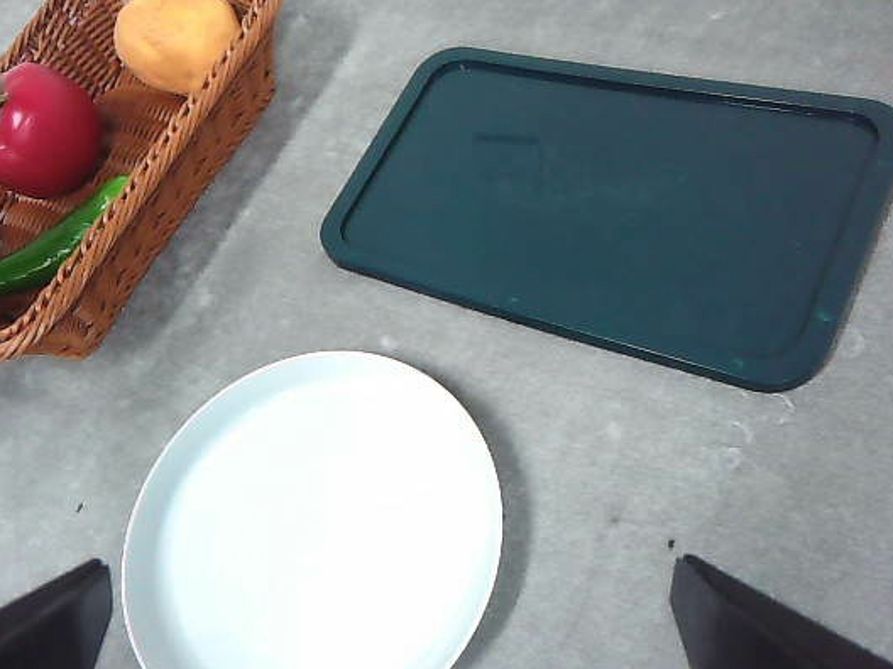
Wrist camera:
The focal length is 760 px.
| line length the tomato near [32, 130] to the plate near [313, 544] | 32.1 centimeters |
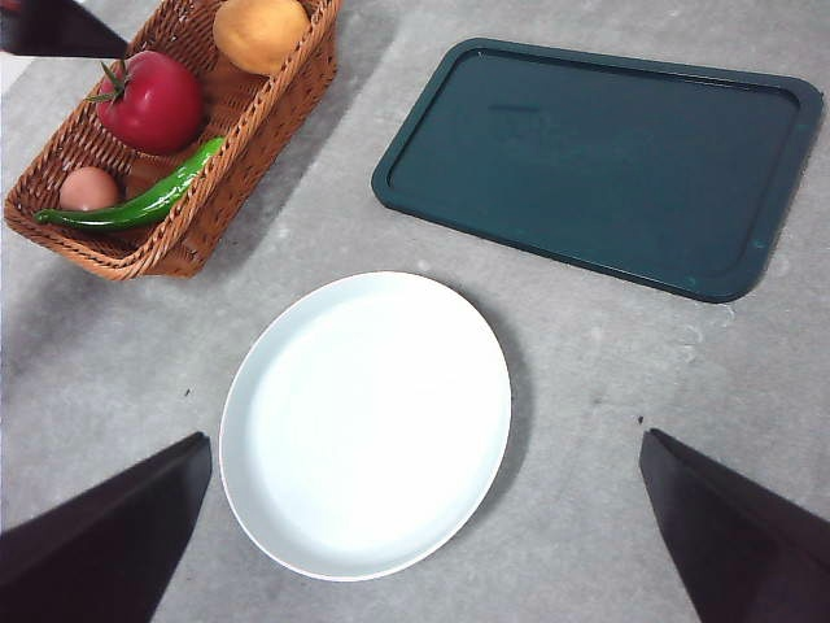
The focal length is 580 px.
| line length the green pepper near [136, 203] to the dark green tray near [604, 161] | 34.8 centimeters |
